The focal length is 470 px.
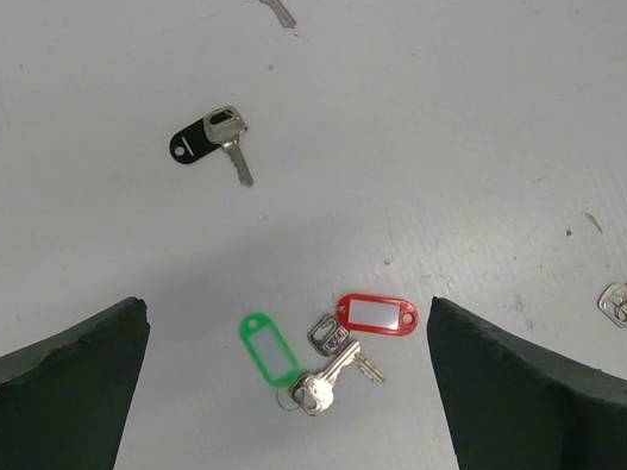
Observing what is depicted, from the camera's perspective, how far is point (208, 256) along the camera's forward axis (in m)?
0.29

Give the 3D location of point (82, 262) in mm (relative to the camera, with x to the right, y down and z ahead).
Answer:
(-149, 18, 291)

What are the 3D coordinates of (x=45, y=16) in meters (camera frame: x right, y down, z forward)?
(-0.183, -0.150, 0.311)

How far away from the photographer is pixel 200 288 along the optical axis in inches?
11.35

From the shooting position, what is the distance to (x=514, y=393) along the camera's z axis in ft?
0.31

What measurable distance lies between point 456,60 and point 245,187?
155 mm

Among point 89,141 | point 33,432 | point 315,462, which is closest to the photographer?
point 33,432

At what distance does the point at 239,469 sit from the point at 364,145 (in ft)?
0.70

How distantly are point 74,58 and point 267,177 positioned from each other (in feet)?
0.51

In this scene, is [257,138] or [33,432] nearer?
[33,432]

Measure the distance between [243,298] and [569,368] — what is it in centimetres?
21.7

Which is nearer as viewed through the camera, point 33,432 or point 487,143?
point 33,432

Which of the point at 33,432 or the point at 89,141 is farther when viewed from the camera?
the point at 89,141

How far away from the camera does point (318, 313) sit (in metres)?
0.28

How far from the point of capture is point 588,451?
0.233 ft

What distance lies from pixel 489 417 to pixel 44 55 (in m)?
0.34

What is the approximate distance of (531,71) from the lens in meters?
0.30

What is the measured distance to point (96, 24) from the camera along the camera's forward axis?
310mm

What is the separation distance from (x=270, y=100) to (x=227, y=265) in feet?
0.36

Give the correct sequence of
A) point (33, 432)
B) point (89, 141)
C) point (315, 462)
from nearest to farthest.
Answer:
point (33, 432) → point (315, 462) → point (89, 141)

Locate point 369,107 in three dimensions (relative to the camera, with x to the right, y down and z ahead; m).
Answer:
(0.035, -0.080, 0.299)

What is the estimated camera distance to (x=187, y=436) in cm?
27.8

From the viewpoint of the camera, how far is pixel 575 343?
0.920 ft
